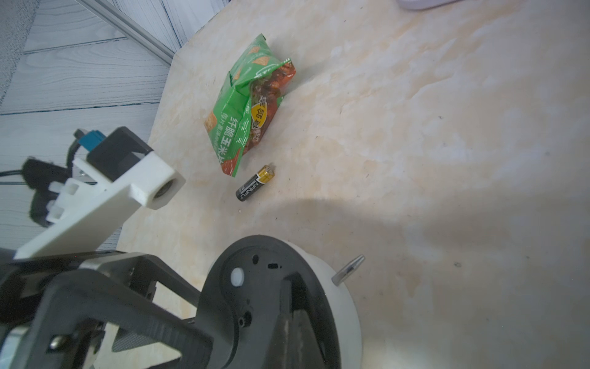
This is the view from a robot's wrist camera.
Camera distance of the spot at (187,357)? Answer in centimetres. 10.7 cm, roughly.
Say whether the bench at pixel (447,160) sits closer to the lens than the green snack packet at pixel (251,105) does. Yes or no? Yes.
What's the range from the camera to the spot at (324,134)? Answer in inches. Roughly 7.4 in.
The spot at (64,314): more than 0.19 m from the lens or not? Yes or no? No.
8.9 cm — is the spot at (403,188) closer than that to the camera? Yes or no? No.
